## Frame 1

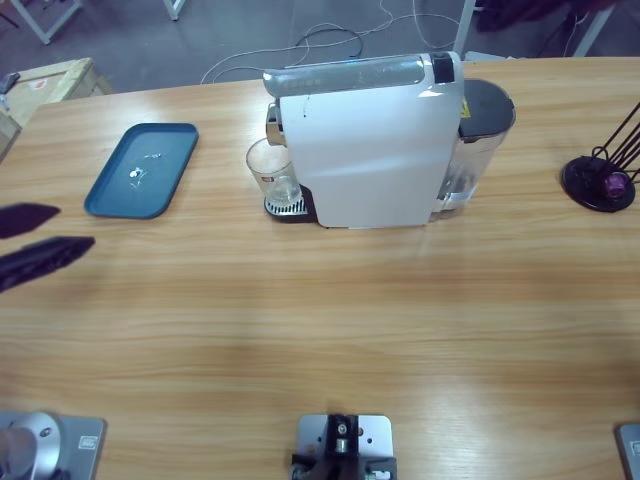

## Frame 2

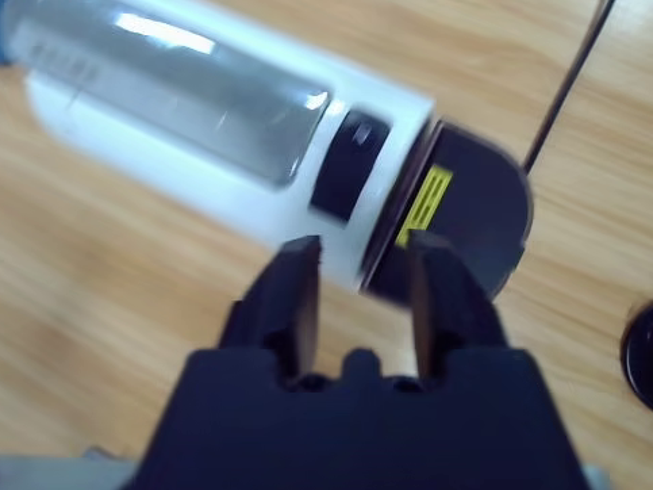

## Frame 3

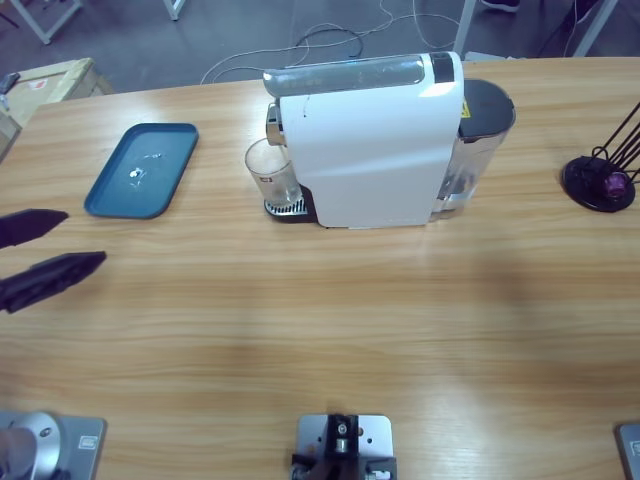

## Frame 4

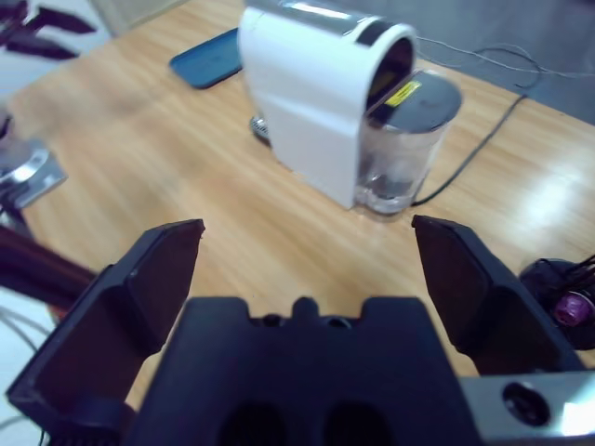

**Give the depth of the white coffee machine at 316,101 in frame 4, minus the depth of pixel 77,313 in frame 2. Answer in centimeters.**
-12.8 cm

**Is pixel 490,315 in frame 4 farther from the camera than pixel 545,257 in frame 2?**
no

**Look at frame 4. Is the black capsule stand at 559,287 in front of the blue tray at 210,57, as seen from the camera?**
yes

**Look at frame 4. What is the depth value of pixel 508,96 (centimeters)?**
52.1 cm

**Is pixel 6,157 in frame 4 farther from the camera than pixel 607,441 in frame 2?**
yes

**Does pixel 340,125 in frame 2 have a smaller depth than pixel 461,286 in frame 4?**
no

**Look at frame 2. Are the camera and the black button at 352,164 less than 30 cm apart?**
yes

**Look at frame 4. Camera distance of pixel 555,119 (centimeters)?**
48.0 cm

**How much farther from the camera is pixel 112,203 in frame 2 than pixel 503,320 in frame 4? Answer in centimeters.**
36.7 cm

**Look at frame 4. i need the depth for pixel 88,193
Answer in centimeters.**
48.8 cm

